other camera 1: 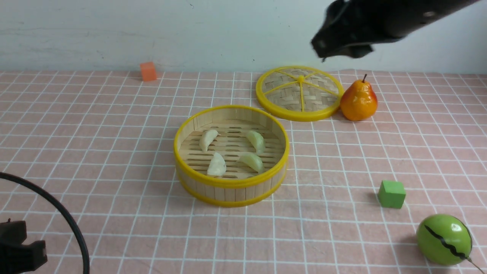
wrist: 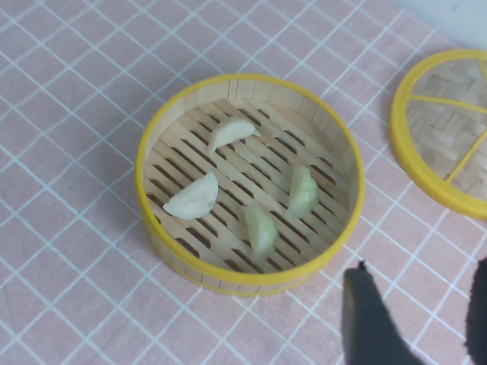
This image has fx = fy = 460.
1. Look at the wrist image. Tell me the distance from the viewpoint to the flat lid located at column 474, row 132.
About 20.7 inches.
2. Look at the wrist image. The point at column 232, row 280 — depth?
About 16.1 inches.
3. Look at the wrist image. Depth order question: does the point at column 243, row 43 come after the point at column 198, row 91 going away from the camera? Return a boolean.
True
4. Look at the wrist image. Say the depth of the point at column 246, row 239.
About 18.3 inches.
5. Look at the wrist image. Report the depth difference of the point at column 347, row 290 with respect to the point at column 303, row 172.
About -14.7 inches.
